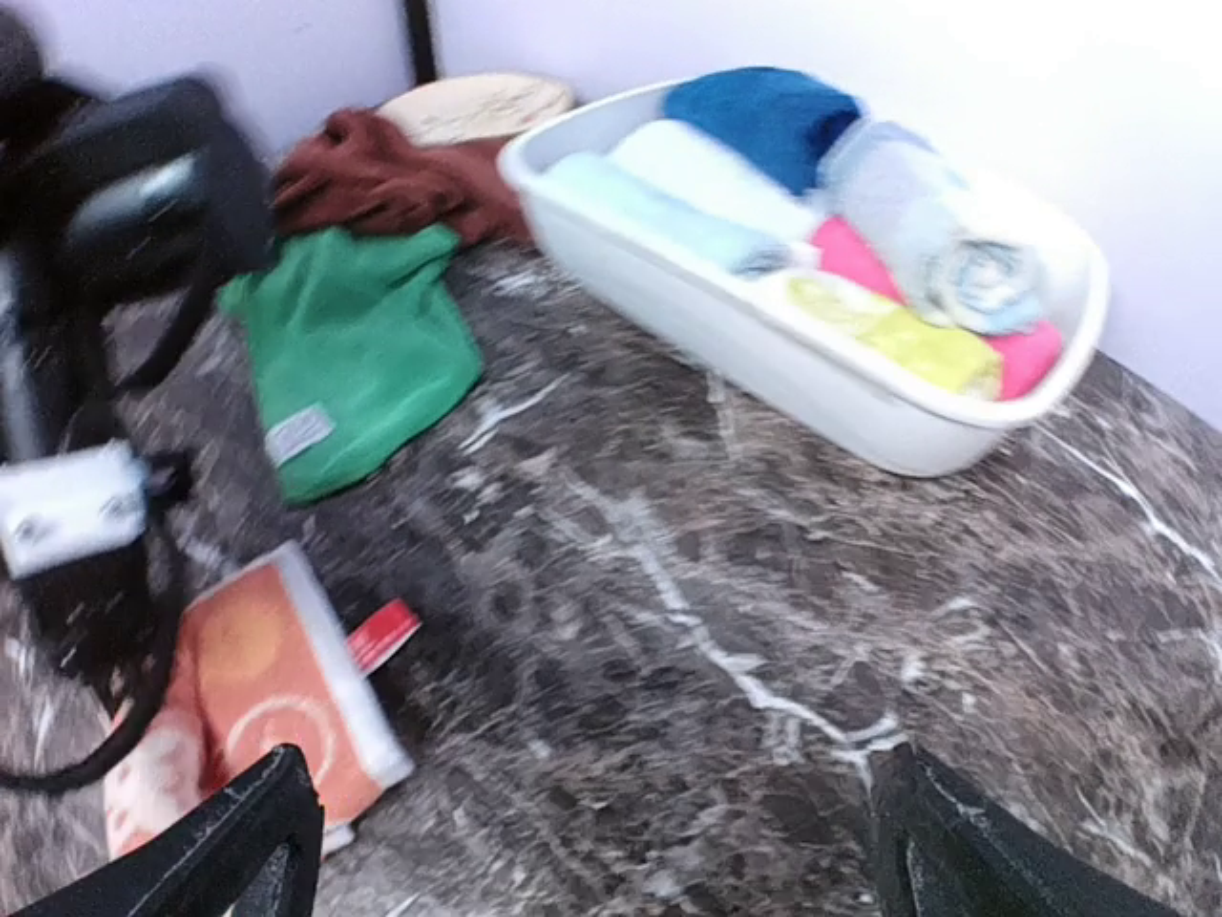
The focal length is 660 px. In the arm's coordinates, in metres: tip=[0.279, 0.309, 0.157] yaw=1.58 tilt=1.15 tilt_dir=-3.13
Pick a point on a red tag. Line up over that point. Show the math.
Red tag: pixel (375, 640)
Spot straight below the gripper: (596, 867)
Error right in the image ~ -0.089 m
Error up in the image ~ 0.084 m
Image right, in the arm's axes = (cos(yaw), sin(yaw)) = (cos(1.58), sin(1.58)) = (-0.009, 1.000)
Image up, in the arm's axes = (-sin(yaw), cos(yaw)) = (-1.000, -0.009)
Move = error right * image right + error up * image up = -0.089 * (-0.009, 1.000) + 0.084 * (-1.000, -0.009) = (-0.083, -0.090) m
Goal = tip + move = (0.279, 0.309) + (-0.083, -0.090) = (0.196, 0.219) m
Distance to move = sqrt((-0.083)**2 + (-0.090)**2) = 0.122 m
Already lined up (within 0.02 m)? 0.122 >= 0.02, so no
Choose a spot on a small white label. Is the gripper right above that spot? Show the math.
Small white label: pixel (308, 428)
Spot straight below the gripper: (596, 867)
Error right in the image ~ -0.154 m
Error up in the image ~ 0.205 m
Image right, in the arm's axes = (cos(yaw), sin(yaw)) = (cos(1.58), sin(1.58)) = (-0.009, 1.000)
Image up, in the arm's axes = (-sin(yaw), cos(yaw)) = (-1.000, -0.009)
Move = error right * image right + error up * image up = -0.154 * (-0.009, 1.000) + 0.205 * (-1.000, -0.009) = (-0.204, -0.156) m
Goal = tip + move = (0.279, 0.309) + (-0.204, -0.156) = (0.075, 0.153) m
Distance to move = sqrt((-0.204)**2 + (-0.156)**2) = 0.257 m
Lined up (within 0.02 m)? 0.257 >= 0.02, so no
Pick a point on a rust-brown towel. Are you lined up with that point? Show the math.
Rust-brown towel: pixel (358, 176)
Spot straight below the gripper: (596, 867)
Error right in the image ~ -0.156 m
Error up in the image ~ 0.369 m
Image right, in the arm's axes = (cos(yaw), sin(yaw)) = (cos(1.58), sin(1.58)) = (-0.009, 1.000)
Image up, in the arm's axes = (-sin(yaw), cos(yaw)) = (-1.000, -0.009)
Move = error right * image right + error up * image up = -0.156 * (-0.009, 1.000) + 0.369 * (-1.000, -0.009) = (-0.368, -0.159) m
Goal = tip + move = (0.279, 0.309) + (-0.368, -0.159) = (-0.089, 0.150) m
Distance to move = sqrt((-0.368)**2 + (-0.159)**2) = 0.401 m
Lined up (within 0.02 m)? 0.401 >= 0.02, so no
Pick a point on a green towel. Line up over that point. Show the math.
Green towel: pixel (363, 348)
Spot straight below the gripper: (596, 867)
Error right in the image ~ -0.132 m
Error up in the image ~ 0.255 m
Image right, in the arm's axes = (cos(yaw), sin(yaw)) = (cos(1.58), sin(1.58)) = (-0.009, 1.000)
Image up, in the arm's axes = (-sin(yaw), cos(yaw)) = (-1.000, -0.009)
Move = error right * image right + error up * image up = -0.132 * (-0.009, 1.000) + 0.255 * (-1.000, -0.009) = (-0.254, -0.134) m
Goal = tip + move = (0.279, 0.309) + (-0.254, -0.134) = (0.025, 0.175) m
Distance to move = sqrt((-0.254)**2 + (-0.134)**2) = 0.287 m
Already lined up (within 0.02 m)? 0.287 >= 0.02, so no
